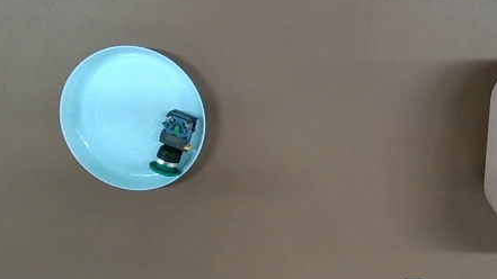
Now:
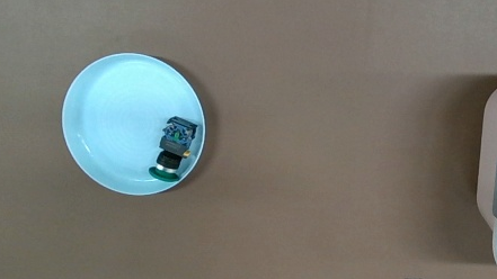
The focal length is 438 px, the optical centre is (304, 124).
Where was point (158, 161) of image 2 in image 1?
[158, 155]
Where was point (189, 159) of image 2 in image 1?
[190, 152]
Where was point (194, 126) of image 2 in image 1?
[194, 119]
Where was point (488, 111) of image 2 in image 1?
[495, 98]
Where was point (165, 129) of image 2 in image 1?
[164, 123]
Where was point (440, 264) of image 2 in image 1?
[447, 254]
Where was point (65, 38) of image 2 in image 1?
[60, 32]
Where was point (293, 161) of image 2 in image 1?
[296, 152]
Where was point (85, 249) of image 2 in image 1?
[87, 245]
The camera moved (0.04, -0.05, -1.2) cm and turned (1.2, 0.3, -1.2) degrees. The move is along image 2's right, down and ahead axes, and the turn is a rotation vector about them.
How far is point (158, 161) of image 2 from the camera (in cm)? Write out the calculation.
In image 1: (158, 155)
Lens distortion: small
With the camera's turn undone = (158, 155) rotated by (-1.2, -0.3, 1.2) degrees = (154, 161)
Parallax in x = 154 - 158 = -4 px, too small to triangulate
Depth ~ 55.6 cm
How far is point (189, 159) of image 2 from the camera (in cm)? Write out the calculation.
In image 1: (190, 152)
Lens distortion: small
With the camera's turn undone = (190, 152) rotated by (-1.2, -0.3, 1.2) degrees = (187, 159)
Parallax in x = 187 - 189 = -2 px, too small to triangulate
Depth ~ 56.9 cm
